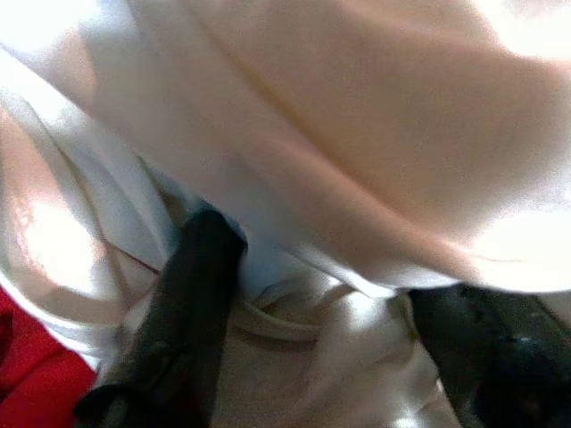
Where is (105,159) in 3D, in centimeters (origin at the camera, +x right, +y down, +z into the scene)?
(-3.9, -1.1, 7.9)

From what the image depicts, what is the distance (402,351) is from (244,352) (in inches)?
1.47

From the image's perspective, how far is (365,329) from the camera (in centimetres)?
8.4

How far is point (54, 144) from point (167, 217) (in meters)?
0.031

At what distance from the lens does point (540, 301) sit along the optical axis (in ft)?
0.200

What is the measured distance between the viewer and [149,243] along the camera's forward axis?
0.085 m

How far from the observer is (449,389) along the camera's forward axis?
0.070m

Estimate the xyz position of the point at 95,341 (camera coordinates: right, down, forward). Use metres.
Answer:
(-0.043, 0.030, 0.081)

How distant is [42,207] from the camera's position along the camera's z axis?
8.4 cm

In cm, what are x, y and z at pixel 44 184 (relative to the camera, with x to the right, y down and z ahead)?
(-5.6, -0.6, 8.3)

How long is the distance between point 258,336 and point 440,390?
44 millimetres

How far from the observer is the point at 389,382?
8.3 centimetres

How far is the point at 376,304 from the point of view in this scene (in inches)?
3.29

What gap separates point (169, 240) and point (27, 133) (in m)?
0.040

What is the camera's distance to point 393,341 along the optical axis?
8.4cm

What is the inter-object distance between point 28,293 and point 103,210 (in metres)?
0.024

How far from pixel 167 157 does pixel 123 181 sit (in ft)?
0.054

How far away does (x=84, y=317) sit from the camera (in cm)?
8.2
